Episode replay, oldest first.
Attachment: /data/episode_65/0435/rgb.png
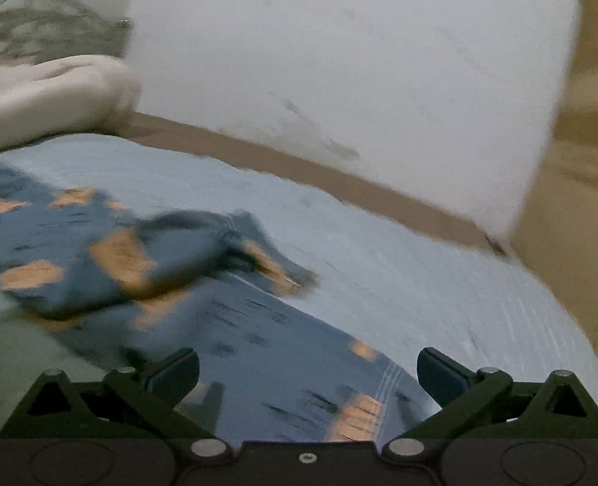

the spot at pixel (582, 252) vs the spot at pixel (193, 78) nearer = spot at pixel (582, 252)
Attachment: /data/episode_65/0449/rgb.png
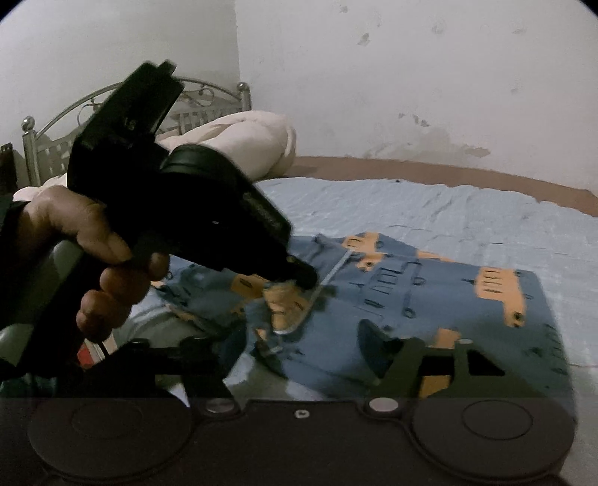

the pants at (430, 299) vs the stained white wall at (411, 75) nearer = pants
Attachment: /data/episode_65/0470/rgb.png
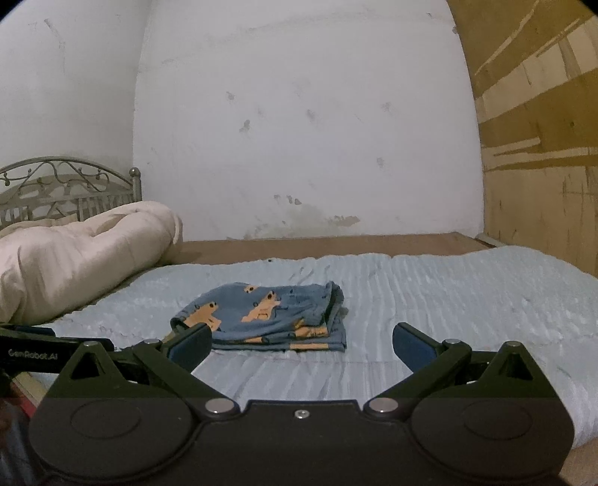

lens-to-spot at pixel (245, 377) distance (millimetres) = 271
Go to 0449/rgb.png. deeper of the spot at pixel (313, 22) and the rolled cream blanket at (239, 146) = spot at pixel (313, 22)
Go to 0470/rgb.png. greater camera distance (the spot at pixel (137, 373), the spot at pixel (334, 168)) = spot at pixel (334, 168)
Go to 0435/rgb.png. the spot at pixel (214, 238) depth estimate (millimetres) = 304
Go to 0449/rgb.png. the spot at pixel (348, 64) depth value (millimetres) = 1285
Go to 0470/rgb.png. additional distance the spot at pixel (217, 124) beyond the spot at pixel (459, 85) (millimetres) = 369
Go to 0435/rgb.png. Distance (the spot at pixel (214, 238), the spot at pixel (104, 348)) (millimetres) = 153
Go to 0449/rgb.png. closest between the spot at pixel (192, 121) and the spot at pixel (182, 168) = spot at pixel (182, 168)
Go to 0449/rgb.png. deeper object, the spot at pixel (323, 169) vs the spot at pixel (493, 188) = spot at pixel (323, 169)
